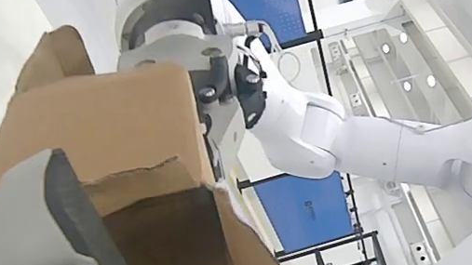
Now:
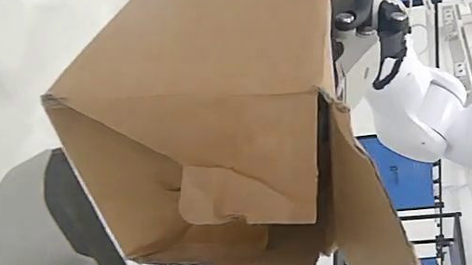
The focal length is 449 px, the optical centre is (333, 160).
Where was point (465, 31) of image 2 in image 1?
[353, 63]
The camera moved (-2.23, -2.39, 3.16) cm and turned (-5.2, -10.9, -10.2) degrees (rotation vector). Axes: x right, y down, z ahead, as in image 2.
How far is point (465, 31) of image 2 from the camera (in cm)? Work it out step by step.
In image 1: (353, 63)
Lens distortion: small
With the camera's turn undone = (353, 63) rotated by (5.2, 10.9, 10.2) degrees = (463, 29)
Shift in x = 463 - 465 = -2 px, too small to triangulate
Depth ~ 618.1 cm
